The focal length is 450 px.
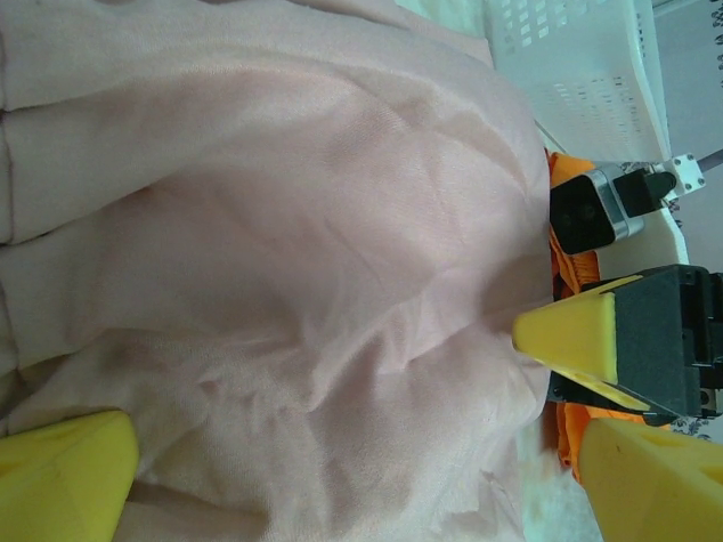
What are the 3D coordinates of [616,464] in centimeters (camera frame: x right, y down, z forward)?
(4.7, 3.6, 8.3)

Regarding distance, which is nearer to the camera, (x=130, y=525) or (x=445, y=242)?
(x=130, y=525)

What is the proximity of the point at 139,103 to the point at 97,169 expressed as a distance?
18 mm

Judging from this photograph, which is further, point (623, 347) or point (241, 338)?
point (623, 347)

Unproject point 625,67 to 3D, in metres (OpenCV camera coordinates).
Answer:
(0.176, -0.135, 0.301)

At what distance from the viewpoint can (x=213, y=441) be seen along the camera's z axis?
0.098 m

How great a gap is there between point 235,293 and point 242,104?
0.155 feet

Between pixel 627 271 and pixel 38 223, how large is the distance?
264 mm

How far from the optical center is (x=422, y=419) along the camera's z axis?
0.471ft

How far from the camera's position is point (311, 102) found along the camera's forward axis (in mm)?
127

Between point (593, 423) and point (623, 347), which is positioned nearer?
point (593, 423)

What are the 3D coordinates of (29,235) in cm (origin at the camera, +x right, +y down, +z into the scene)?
(-6.7, -0.7, 8.8)

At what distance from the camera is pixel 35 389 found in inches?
3.51

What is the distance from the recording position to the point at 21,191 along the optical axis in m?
0.085

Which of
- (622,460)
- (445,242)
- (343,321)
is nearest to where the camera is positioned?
(622,460)

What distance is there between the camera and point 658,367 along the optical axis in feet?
0.573

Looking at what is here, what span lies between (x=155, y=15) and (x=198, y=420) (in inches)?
3.52

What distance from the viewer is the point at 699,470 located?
0.070m

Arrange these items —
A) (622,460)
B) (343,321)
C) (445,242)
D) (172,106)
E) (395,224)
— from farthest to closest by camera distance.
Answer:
(445,242) → (395,224) → (343,321) → (172,106) → (622,460)

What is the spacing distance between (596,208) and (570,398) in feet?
0.350

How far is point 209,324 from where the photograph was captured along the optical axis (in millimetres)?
104

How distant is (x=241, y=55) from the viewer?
110 millimetres
